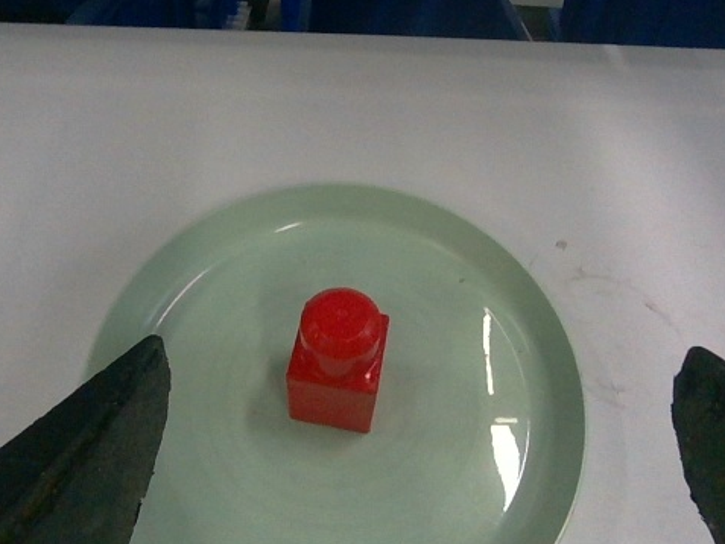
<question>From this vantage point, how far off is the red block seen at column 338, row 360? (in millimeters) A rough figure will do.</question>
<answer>About 196 millimetres from the camera.</answer>
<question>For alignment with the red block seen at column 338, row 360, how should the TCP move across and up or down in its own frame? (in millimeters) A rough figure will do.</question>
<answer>The in-plane displacement from the gripper axis to the red block seen at column 338, row 360 amounts to 20 millimetres to the left and 67 millimetres down.</answer>
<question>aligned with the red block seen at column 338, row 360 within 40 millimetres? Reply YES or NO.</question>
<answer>NO</answer>
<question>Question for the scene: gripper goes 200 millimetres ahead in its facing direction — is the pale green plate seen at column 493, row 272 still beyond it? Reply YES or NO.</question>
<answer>NO</answer>
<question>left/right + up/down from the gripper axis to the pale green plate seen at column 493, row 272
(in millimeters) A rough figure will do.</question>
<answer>Move the gripper 44 millimetres to the right and 86 millimetres down.</answer>
